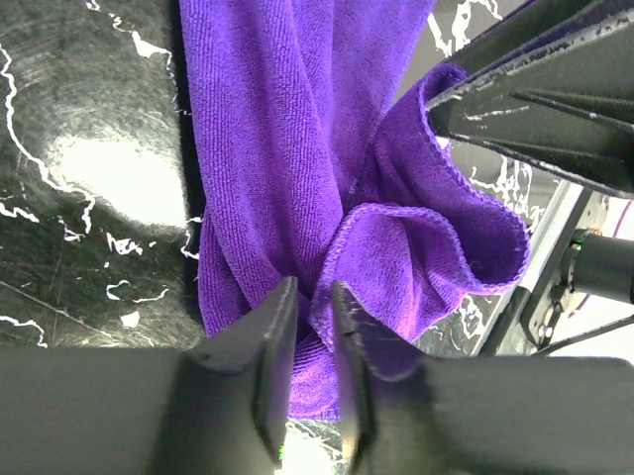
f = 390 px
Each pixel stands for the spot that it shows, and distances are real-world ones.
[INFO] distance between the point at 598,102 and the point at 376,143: 90 mm
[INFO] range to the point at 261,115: 146 mm
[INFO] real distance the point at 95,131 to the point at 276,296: 86 mm
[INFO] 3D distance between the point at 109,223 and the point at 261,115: 69 mm
